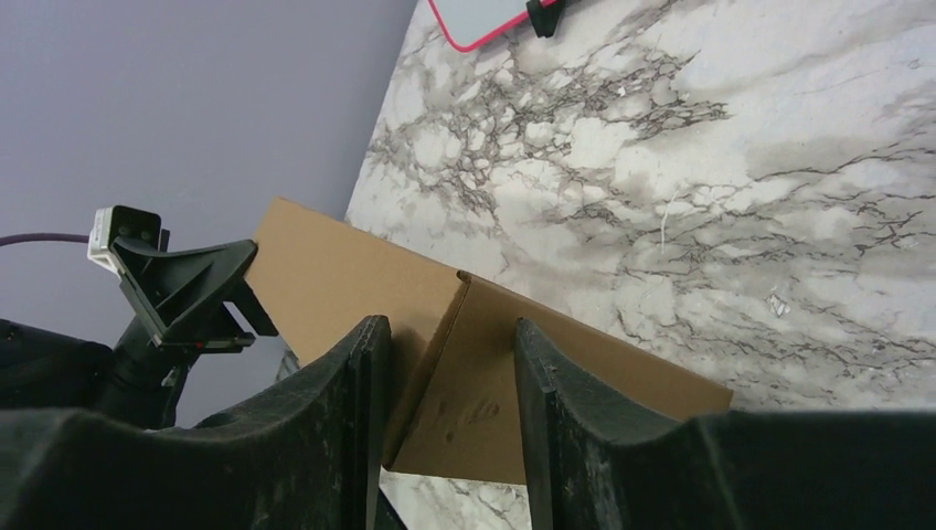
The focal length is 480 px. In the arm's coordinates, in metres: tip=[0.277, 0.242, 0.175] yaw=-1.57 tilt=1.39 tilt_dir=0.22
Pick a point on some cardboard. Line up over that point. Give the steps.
Cardboard: pixel (329, 276)
Going straight down, the gripper lands at: (714, 387)
Error right in the picture: about -0.069 m
Error up in the picture: about 0.036 m
Picture right, in the arm's axes = (cos(yaw), sin(yaw)) = (cos(-1.57), sin(-1.57)) = (0.001, -1.000)
Picture up, in the arm's axes = (-sin(yaw), cos(yaw)) = (1.000, 0.001)
Move = error right * picture right + error up * picture up = -0.069 * (0.001, -1.000) + 0.036 * (1.000, 0.001) = (0.036, 0.069) m
New position = tip + move = (0.277, 0.242) + (0.036, 0.069) = (0.313, 0.311) m
Length of the move = sqrt(0.036^2 + 0.069^2) = 0.078 m
Lined up before moving (within 0.02 m)? 0.078 >= 0.02, so no
